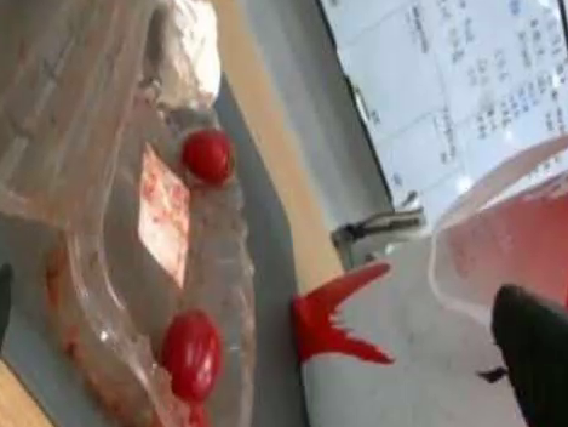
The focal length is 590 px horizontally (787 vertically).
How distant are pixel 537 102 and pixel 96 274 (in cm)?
316.2

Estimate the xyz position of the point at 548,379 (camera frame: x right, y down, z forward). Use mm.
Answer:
(46, 22, 108)

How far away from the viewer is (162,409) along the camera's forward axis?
183 millimetres

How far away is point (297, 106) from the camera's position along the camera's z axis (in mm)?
3264

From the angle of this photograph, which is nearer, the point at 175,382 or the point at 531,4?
the point at 175,382

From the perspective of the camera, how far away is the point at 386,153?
129.04 inches

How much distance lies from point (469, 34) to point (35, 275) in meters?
2.954

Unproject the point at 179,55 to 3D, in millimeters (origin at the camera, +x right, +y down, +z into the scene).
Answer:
(-63, -71, 357)

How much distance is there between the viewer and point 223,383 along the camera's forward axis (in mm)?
235

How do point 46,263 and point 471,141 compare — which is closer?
point 46,263

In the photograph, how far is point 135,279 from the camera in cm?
23.3

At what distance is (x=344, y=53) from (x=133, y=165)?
2.833 m

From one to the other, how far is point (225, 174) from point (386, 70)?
2.851 m

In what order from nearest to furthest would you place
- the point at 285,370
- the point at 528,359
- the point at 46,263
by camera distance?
the point at 528,359 → the point at 46,263 → the point at 285,370

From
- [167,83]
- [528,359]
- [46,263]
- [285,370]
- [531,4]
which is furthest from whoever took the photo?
[531,4]

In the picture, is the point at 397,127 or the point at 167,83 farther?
the point at 397,127

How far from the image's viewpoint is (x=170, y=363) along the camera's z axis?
0.711 feet

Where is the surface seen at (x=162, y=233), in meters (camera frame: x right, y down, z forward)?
(-0.056, 0.007, 0.265)

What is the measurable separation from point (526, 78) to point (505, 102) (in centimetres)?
11.7

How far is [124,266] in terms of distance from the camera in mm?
229

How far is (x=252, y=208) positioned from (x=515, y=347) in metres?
0.384

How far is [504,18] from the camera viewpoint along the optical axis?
2882 mm

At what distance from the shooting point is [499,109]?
10.089 feet
